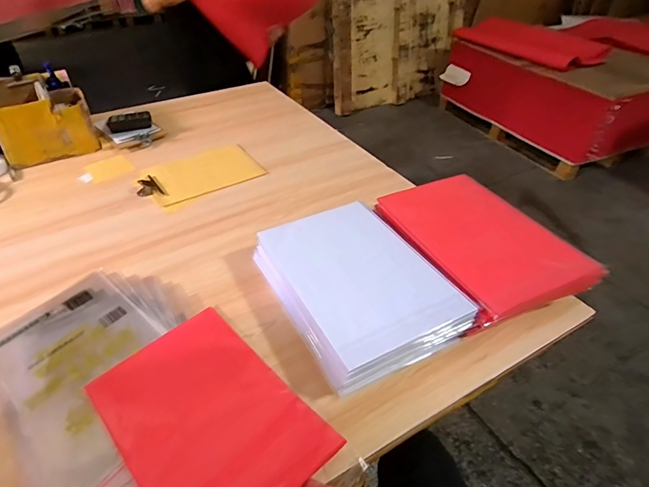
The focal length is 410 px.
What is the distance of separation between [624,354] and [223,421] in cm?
161.1

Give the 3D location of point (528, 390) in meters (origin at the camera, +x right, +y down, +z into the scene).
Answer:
(0.678, 0.496, 1.477)

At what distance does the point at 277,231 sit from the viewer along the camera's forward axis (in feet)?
2.368

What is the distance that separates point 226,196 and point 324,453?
55.4cm

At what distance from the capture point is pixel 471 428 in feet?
4.496

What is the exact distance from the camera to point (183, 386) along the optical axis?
1.829ft

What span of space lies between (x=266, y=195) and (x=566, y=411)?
1250 millimetres

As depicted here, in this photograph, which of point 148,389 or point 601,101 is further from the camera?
point 601,101

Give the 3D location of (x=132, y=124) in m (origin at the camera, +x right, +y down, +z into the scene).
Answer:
(-0.516, -0.319, 1.023)

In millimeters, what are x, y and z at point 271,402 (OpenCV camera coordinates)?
(-75, 213, 549)

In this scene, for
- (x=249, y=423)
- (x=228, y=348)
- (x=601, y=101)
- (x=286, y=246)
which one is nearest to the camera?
(x=249, y=423)

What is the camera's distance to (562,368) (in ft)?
4.999

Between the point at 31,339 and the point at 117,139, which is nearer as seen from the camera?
the point at 31,339

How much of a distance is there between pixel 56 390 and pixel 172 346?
0.528ft

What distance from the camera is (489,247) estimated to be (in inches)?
28.71

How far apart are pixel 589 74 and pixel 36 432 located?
2.733 m

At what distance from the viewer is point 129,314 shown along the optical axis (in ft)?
2.057

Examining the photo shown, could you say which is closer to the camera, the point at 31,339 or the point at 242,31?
the point at 31,339

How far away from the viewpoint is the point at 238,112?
124.0 centimetres

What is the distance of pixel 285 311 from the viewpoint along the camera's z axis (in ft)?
2.140

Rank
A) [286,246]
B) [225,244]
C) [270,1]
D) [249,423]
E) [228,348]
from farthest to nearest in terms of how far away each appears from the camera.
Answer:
[270,1] → [225,244] → [286,246] → [228,348] → [249,423]

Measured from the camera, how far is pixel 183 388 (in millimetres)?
555

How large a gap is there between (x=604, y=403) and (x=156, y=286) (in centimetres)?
150.4
